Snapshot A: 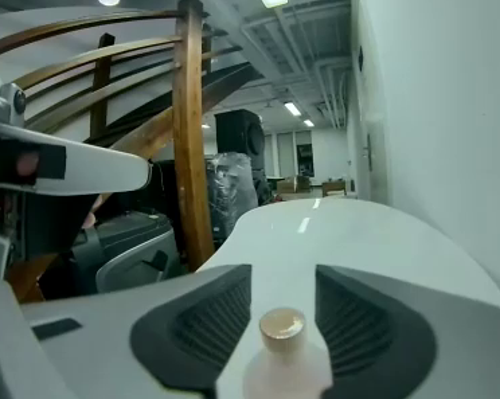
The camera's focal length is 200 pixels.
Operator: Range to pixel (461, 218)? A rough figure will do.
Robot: 289 mm, roughly.
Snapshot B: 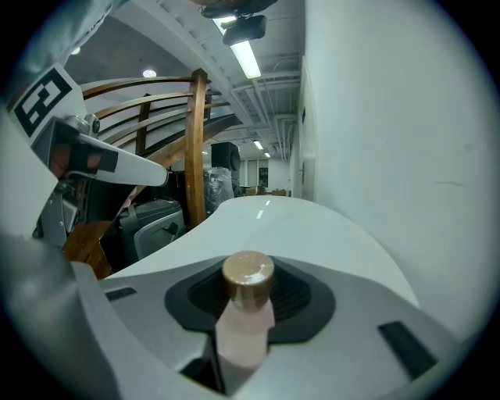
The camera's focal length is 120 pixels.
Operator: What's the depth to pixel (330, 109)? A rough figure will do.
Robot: 430 mm from the camera.
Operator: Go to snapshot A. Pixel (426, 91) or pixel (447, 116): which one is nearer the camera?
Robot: It looks like pixel (447, 116) is nearer.
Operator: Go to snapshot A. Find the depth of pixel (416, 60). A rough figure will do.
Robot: The depth is 339 mm.
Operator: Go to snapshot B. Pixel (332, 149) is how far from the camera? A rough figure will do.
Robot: Looks like 513 mm.
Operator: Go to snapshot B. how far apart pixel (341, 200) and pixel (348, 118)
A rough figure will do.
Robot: They're about 347 mm apart.
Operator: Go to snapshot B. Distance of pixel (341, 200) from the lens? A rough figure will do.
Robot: Estimated at 460 mm.
